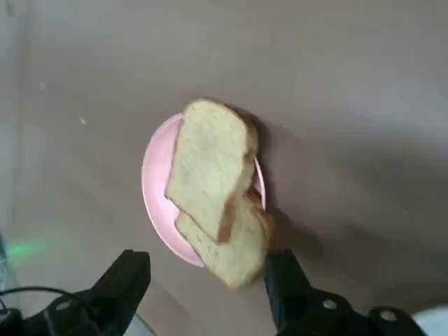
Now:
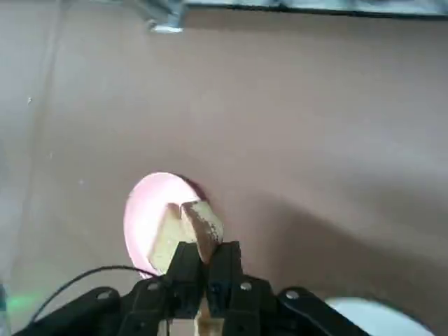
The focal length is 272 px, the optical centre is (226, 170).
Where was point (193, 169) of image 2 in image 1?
[244, 109]
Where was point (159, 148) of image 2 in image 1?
[194, 76]
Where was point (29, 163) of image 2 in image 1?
[16, 92]
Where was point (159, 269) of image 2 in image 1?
[188, 235]
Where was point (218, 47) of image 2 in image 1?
out of view
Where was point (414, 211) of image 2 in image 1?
out of view
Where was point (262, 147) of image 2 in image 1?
[365, 80]
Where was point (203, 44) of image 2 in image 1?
out of view
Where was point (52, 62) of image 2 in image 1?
out of view
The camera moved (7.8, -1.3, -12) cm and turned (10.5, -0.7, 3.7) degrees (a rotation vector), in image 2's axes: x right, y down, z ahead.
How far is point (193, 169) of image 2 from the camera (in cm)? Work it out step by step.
Same point in image 1: (244, 109)
Lens distortion: small
Corrected for the turn = (244, 109) rotated by (-10.5, 0.7, -3.7) degrees = (245, 159)
Shift in x = 245 - 193 = 52 px
Pixels from centre = 245 - 226 = 19 px
Depth = (focal length · move right - pixels from centre · move ahead) / shift = (272 · 7.8 - 19 · (-12)) / 52 = (2121.6 - (-228)) / 52 = 2349.6 / 52 = 45.2 cm
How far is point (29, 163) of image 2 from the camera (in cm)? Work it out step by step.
Same point in image 1: (16, 92)
Lens distortion: small
Corrected for the turn = (16, 92) rotated by (-10.5, 0.7, -3.7) degrees = (25, 157)
Shift in y = 157 - 163 = -6 px, too small to triangulate
Depth by eye ≈ 82.9 cm
